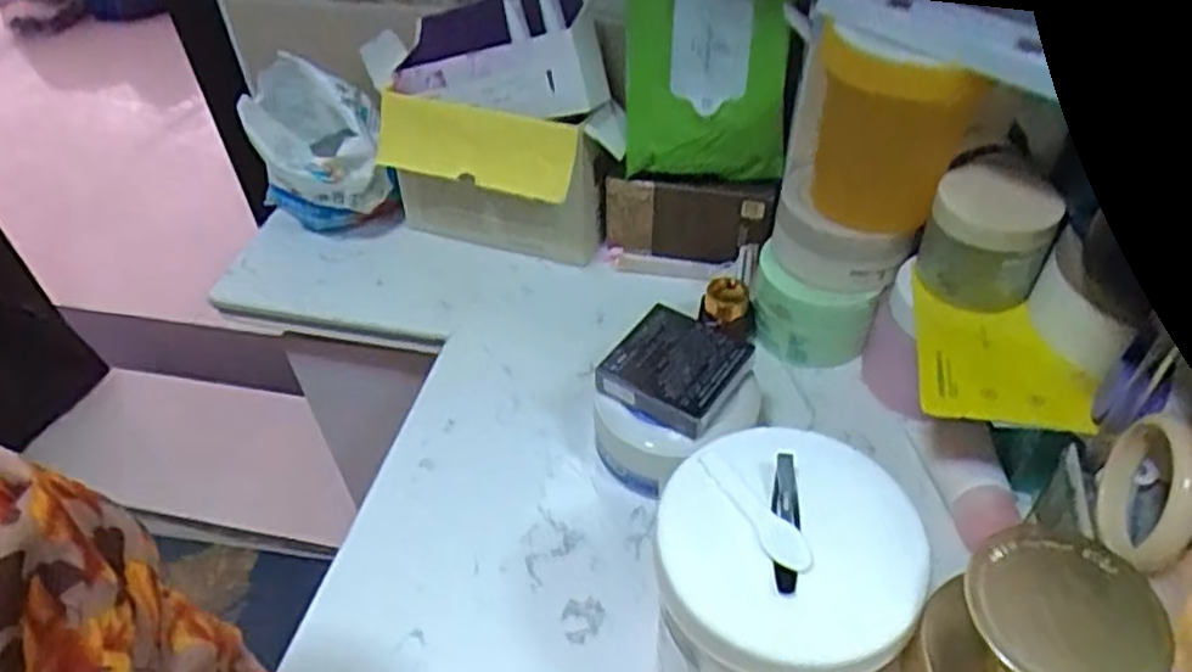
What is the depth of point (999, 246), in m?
0.469
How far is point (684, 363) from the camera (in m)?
0.494
